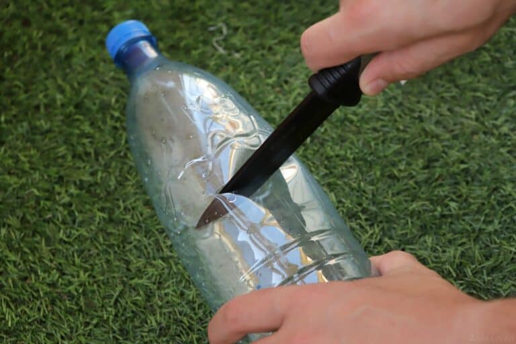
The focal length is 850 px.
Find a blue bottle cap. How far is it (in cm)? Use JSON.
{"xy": [126, 35], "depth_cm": 63.9}
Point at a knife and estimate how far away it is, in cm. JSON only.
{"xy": [293, 132], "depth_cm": 50.4}
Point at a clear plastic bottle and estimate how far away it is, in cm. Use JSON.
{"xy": [205, 160], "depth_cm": 61.6}
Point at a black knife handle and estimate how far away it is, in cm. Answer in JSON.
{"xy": [340, 82], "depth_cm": 47.6}
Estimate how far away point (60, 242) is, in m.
0.695
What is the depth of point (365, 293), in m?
0.397
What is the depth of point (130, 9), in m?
0.791
